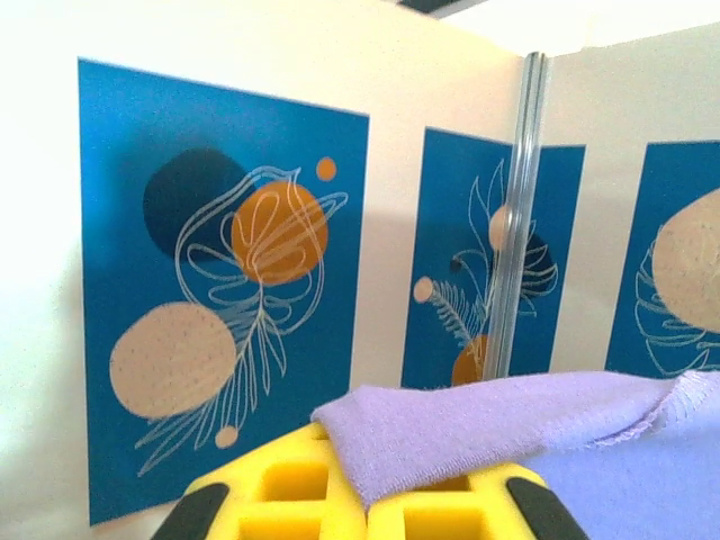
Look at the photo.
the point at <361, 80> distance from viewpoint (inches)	28.3
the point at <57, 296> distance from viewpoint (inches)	21.2
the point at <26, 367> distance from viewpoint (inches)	21.0
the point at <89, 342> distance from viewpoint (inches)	22.3
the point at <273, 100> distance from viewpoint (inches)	25.4
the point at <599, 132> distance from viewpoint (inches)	32.8
